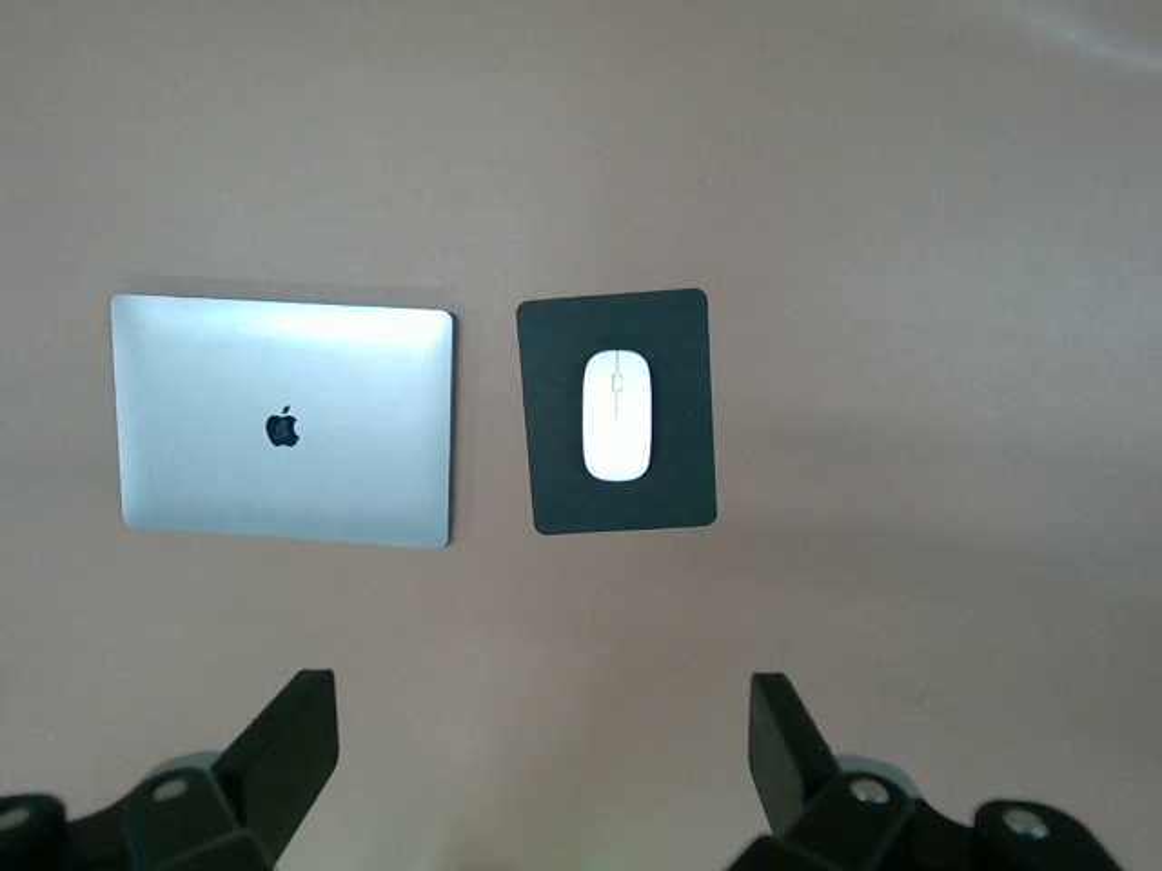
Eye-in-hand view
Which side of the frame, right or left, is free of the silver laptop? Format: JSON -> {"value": "right"}
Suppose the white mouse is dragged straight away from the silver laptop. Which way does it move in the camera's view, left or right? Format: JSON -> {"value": "right"}
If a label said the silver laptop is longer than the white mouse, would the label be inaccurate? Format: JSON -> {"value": "no"}
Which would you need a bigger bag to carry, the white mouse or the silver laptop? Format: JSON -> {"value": "the silver laptop"}
